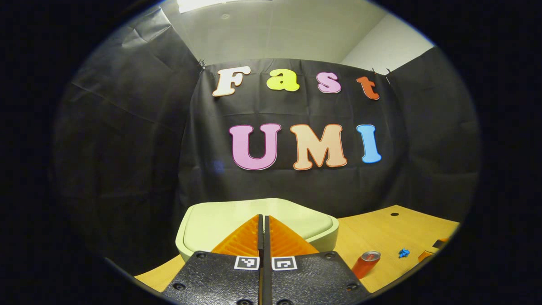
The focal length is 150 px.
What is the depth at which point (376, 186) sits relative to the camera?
0.715 meters

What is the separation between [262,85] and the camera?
832mm

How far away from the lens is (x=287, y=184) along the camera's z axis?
75.6cm

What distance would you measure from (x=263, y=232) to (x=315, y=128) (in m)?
0.776

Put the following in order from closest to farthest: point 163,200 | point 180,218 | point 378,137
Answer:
point 163,200 < point 180,218 < point 378,137

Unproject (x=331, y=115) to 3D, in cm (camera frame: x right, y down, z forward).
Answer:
(37.6, -26.0, 80.7)

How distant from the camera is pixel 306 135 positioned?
0.793 meters

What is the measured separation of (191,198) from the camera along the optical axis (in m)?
0.728

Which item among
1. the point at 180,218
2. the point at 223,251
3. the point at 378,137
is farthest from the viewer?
the point at 378,137

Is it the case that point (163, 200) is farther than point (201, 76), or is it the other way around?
point (201, 76)

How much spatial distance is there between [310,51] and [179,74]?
1.872 metres

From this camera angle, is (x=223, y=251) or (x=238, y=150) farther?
(x=238, y=150)

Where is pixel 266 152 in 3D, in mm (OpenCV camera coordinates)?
(-26, 2, 783)

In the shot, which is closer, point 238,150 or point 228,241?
point 228,241

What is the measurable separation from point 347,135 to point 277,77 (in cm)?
62.4

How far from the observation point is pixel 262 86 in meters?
0.831

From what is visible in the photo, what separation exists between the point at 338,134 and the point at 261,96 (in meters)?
0.539

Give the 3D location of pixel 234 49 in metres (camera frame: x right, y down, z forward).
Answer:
(-0.505, -1.677, 1.475)

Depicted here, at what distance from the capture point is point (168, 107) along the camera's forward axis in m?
0.578

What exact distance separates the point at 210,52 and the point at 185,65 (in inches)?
54.85

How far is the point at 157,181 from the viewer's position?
520 millimetres

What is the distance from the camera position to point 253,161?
0.779 m

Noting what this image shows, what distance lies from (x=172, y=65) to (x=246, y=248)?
0.906m
